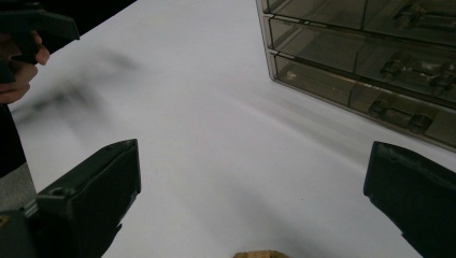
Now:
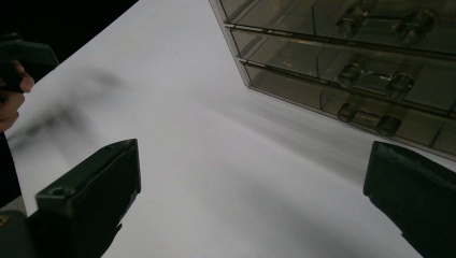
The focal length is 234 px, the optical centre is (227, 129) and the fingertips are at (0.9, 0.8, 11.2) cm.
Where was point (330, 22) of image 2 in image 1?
[379, 16]
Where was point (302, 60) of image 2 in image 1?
[340, 54]
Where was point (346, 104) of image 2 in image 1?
[378, 101]
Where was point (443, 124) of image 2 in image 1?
out of view
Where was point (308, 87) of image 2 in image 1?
[338, 82]
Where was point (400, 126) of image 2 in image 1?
[430, 125]
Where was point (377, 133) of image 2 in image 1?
[405, 131]
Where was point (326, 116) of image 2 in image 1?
[352, 113]
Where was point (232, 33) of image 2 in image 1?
[270, 24]
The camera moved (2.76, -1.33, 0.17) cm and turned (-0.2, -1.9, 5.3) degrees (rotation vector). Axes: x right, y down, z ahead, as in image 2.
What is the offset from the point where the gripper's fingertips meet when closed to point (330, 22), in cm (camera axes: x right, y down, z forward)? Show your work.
Match in image 1: (379, 16)
Lens distortion: small
With the camera's turn undone = (379, 16) rotated by (0.2, 1.9, -5.3) degrees = (379, -2)
Disparity in x = 379 - 330 = 49 px
Pixels from centre = 379 - 227 = 152 px
Depth = (focal length * move right - pixels from centre * move ahead) / disparity = (234 * 2.76 - 152 * 0.17) / 49 = (645.84 - 25.84) / 49 = 620 / 49 = 12.7 cm
Right of the camera = (x - centre x) * depth / focal length = (330 - 227) * 12.7 / 234 = 5.6 cm
Down from the camera = (y - centre y) * depth / focal length = (22 - 129) * 12.7 / 234 = -5.8 cm
Offset = (right, down, depth) - fingertips = (5.6, -5.8, 12.7) - (0.9, 0.8, 11.2) = (4.7, -6.6, 1.5) cm
Between the fingers? no
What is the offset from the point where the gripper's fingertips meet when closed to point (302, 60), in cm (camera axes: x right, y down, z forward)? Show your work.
Match in image 1: (340, 54)
Lens distortion: small
With the camera's turn undone = (340, 54) rotated by (0.2, 1.9, -5.3) degrees = (342, 41)
Disparity in x = 342 - 302 = 40 px
Pixels from centre = 342 - 227 = 115 px
Depth = (focal length * move right - pixels from centre * move ahead) / disparity = (234 * 2.76 - 115 * 0.17) / 40 = (645.84 - 19.55) / 40 = 626.29 / 40 = 15.7 cm
Right of the camera = (x - centre x) * depth / focal length = (302 - 227) * 15.7 / 234 = 5.0 cm
Down from the camera = (y - centre y) * depth / focal length = (60 - 129) * 15.7 / 234 = -4.6 cm
Offset = (right, down, depth) - fingertips = (5.0, -4.6, 15.7) - (0.9, 0.8, 11.2) = (4.1, -5.4, 4.5) cm
Between the fingers? no
